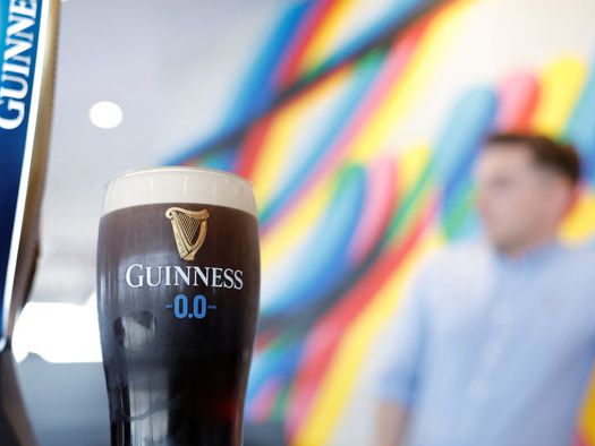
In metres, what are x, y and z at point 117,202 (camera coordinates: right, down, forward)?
(-0.12, -0.01, 0.55)

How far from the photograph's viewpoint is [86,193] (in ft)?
14.9

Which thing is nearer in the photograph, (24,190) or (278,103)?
(24,190)

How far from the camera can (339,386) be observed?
3378 millimetres

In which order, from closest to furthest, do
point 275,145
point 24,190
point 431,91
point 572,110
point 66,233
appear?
point 24,190
point 572,110
point 431,91
point 275,145
point 66,233

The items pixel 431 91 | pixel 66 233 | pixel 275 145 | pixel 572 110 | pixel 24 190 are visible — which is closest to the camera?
pixel 24 190

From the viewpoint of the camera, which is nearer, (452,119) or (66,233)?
(452,119)

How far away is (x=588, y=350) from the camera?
2.56 metres

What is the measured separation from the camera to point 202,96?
442 cm

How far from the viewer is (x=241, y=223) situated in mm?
553

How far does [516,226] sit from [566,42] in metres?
0.67

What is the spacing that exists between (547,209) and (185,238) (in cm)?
241

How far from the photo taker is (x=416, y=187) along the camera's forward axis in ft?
10.6

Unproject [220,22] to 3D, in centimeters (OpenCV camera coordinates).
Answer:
(-41, -108, 426)

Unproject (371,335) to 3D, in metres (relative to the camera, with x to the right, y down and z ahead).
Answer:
(0.30, 0.46, 3.29)

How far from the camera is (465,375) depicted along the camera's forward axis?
2843 mm

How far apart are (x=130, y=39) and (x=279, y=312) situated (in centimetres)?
173

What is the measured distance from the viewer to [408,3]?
3.46 metres

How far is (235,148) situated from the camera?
4171 millimetres

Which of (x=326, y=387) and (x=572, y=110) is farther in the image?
(x=326, y=387)

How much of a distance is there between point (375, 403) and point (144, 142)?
216 cm

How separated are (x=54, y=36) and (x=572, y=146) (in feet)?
7.60

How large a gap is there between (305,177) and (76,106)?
152cm
